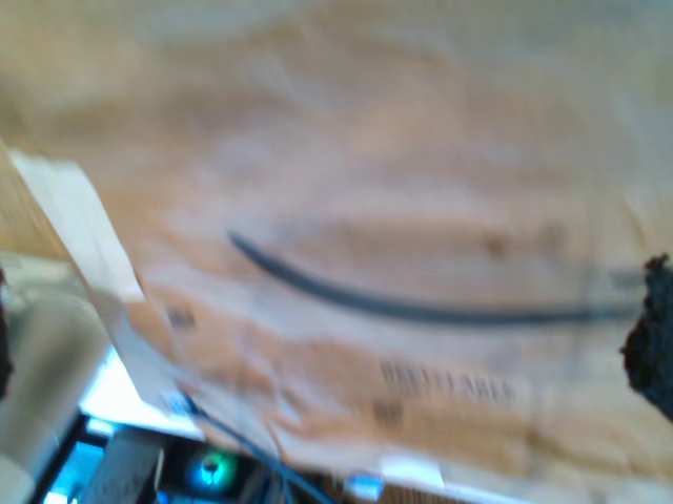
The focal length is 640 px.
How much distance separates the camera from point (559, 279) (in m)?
0.340

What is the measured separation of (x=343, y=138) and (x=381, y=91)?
0.034 meters

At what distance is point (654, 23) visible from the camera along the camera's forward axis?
23.3 cm

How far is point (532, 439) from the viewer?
0.467 metres

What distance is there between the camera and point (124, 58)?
0.297m

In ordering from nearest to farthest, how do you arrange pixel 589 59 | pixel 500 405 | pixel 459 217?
pixel 589 59 → pixel 459 217 → pixel 500 405

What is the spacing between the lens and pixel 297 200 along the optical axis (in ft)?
1.135

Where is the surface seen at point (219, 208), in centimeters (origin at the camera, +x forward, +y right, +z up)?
(36.7, -6.6, 2.7)

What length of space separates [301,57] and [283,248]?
0.131 meters

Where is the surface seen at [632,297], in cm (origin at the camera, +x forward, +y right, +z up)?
(33.6, 15.5, -2.2)

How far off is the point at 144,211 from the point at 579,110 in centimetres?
24.8

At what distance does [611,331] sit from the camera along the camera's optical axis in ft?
1.182

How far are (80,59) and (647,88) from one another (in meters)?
0.247

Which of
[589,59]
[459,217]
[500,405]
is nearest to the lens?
[589,59]

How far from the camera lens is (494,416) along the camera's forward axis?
18.01 inches

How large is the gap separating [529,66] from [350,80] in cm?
7.5

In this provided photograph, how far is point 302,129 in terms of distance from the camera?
309mm

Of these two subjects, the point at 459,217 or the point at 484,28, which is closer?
the point at 484,28

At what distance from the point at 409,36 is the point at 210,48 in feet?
0.289

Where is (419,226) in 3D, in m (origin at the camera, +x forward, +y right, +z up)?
(0.338, 0.045, 0.016)

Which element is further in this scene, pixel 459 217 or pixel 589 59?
pixel 459 217

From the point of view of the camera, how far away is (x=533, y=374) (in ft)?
1.343

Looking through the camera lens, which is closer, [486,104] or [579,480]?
[486,104]
